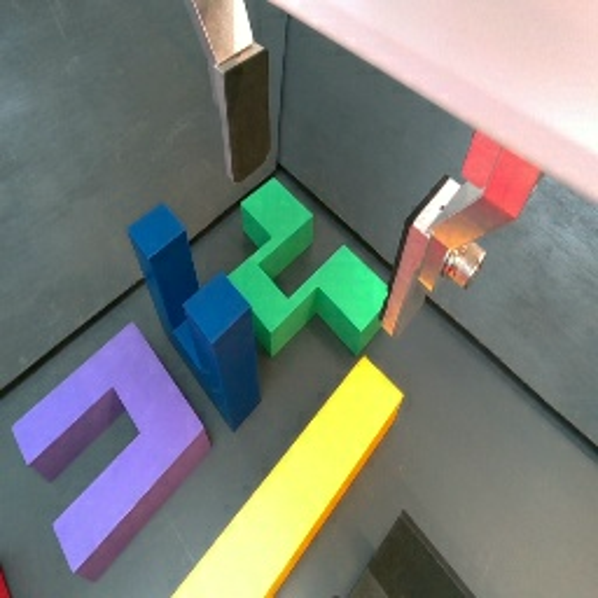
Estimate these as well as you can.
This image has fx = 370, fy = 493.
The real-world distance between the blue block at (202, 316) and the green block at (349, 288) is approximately 0.143 m.
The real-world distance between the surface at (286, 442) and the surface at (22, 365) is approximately 0.227 m.
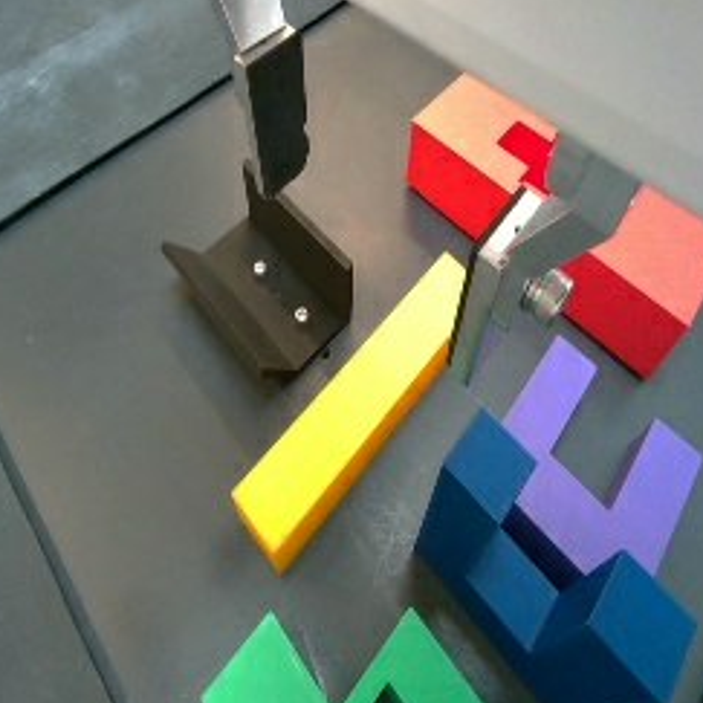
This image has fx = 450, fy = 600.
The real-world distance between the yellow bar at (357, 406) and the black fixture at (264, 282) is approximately 0.127 m.
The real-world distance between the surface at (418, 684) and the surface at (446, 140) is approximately 0.292 m.
